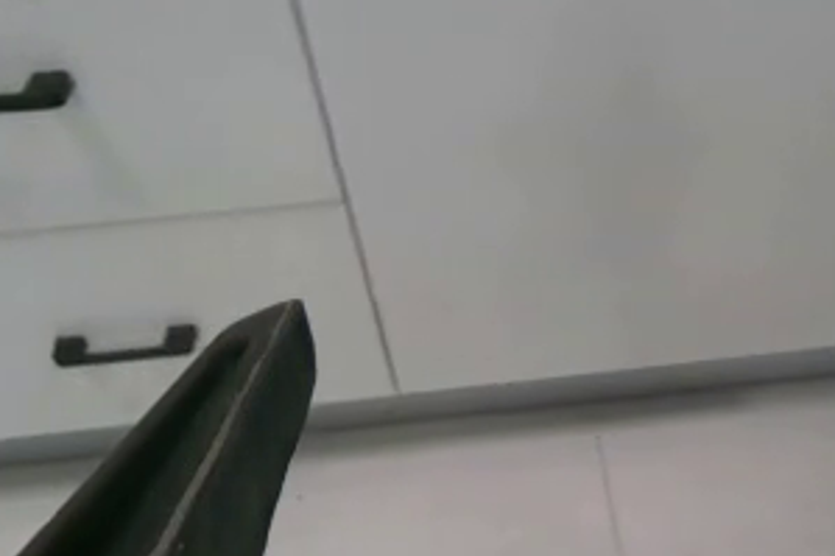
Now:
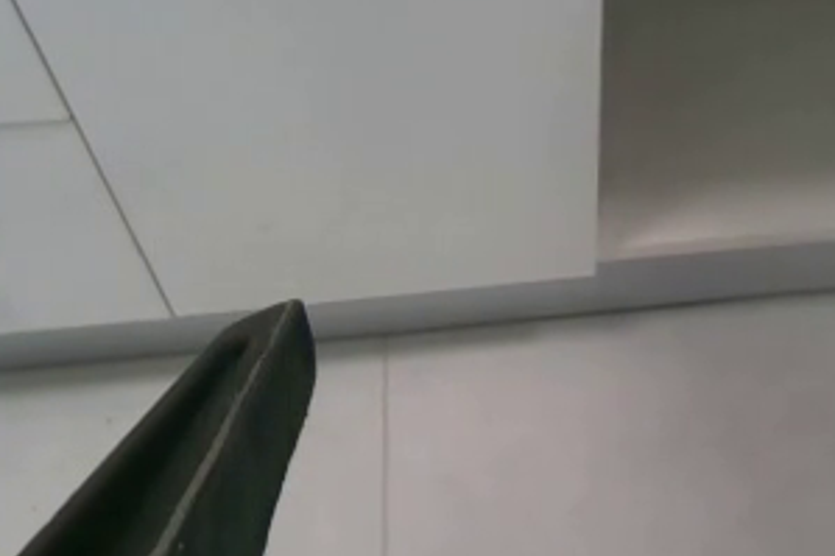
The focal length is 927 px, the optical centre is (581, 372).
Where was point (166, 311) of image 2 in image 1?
[391, 388]
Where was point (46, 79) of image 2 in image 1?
[332, 160]
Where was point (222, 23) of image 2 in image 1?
[531, 100]
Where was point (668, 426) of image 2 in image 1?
out of view
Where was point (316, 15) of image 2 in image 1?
[632, 90]
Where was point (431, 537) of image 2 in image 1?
out of view
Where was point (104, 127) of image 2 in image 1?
[380, 207]
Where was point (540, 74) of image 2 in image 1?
out of view
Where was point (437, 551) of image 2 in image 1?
out of view
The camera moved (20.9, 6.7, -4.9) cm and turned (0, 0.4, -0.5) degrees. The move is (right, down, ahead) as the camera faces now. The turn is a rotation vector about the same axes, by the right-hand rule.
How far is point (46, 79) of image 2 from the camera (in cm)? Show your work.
Match in image 1: (332, 160)
Lens distortion: small
Corrected for the turn = (332, 160) rotated by (0, -0.4, 0.5) degrees = (327, 157)
Parallax in x = 327 - 46 = 281 px
Pixels from centre = 327 - 581 = -254 px
Depth = (focal length * move right - pixels from centre * move ahead) / parallax = (927 * 20.9 - (-254) * (-4.9)) / 281 = (19374.3 - 1244.6) / 281 = 18129.7 / 281 = 64.5 cm
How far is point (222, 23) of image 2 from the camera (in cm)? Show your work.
Match in image 1: (531, 100)
Lens distortion: small
Corrected for the turn = (531, 100) rotated by (0, -0.4, 0.5) degrees = (527, 99)
Parallax in x = 527 - 222 = 305 px
Pixels from centre = 527 - 581 = -54 px
Depth = (focal length * move right - pixels from centre * move ahead) / parallax = (927 * 20.9 - (-54) * (-4.9)) / 305 = (19374.3 - 264.6) / 305 = 19109.7 / 305 = 62.7 cm
